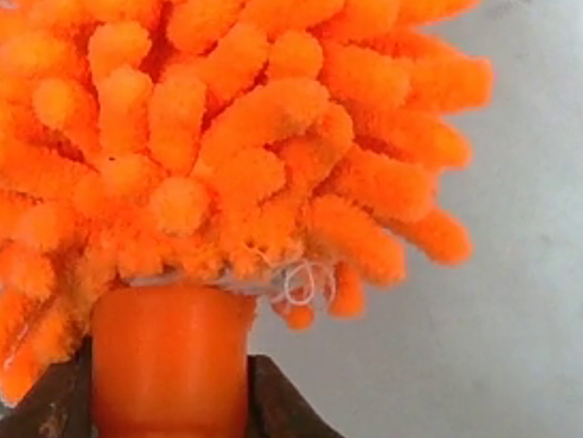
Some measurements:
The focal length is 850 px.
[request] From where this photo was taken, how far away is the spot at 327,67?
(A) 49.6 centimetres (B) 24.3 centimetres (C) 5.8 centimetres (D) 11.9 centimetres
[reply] D
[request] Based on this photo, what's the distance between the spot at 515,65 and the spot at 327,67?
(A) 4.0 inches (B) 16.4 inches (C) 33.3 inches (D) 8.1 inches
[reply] D
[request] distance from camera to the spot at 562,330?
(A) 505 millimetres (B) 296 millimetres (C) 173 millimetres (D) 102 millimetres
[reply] B
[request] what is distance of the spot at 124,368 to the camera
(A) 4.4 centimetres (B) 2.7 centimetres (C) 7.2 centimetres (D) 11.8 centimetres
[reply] D
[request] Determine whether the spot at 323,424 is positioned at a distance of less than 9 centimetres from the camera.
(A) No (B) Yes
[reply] A
